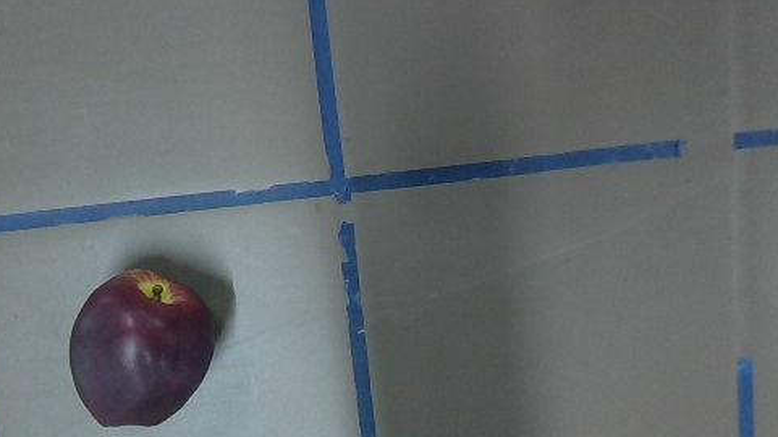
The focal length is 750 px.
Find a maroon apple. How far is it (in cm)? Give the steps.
Location: (143, 340)
Endpoints: (102, 422), (172, 282)
Size in pixels = √((172 − 102)² + (422 − 282)²) = 157 px
Physical size ≈ 8.6 cm
Depth = focal length × physical size ÷ size in pixels = 750 × 8.6 ÷ 157 = 41.1 cm
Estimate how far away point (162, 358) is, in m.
0.400
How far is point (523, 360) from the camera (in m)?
0.468
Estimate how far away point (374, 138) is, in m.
0.444
